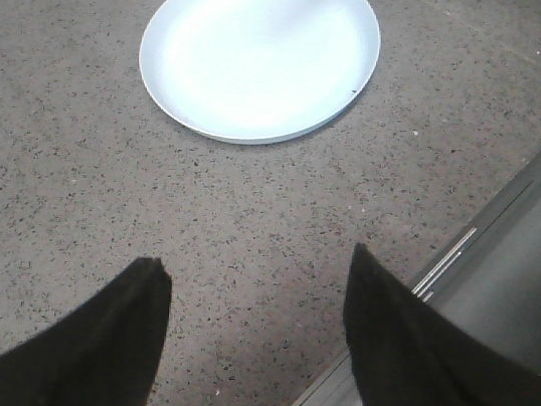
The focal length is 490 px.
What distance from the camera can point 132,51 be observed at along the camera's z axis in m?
0.40

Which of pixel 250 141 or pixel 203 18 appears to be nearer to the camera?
pixel 250 141

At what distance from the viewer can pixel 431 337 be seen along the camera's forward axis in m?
0.09

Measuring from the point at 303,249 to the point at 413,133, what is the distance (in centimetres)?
11.5

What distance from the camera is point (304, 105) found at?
358mm

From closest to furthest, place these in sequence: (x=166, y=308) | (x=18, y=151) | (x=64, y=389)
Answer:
(x=64, y=389) < (x=166, y=308) < (x=18, y=151)

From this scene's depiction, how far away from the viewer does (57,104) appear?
38.4cm

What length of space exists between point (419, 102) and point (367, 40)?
63 mm

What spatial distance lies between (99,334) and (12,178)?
317 millimetres

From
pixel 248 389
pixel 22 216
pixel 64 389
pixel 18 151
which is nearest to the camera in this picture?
pixel 64 389

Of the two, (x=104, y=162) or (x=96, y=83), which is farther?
(x=96, y=83)

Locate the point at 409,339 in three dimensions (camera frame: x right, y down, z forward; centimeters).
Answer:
(2.4, 2.4, 8.8)

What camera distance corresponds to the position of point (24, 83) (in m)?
0.40

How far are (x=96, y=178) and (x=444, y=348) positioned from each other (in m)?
0.31

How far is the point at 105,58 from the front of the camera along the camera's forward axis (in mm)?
403

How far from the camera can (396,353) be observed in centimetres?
9.3

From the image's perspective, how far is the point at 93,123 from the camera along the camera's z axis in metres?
0.37

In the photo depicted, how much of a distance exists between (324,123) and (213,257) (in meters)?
0.12

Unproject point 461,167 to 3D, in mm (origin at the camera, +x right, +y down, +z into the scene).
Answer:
(125, -24, 328)

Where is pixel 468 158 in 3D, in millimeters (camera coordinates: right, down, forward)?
(130, -30, 330)

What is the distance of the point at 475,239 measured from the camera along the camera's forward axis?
30.5cm

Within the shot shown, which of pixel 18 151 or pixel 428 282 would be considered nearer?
pixel 428 282
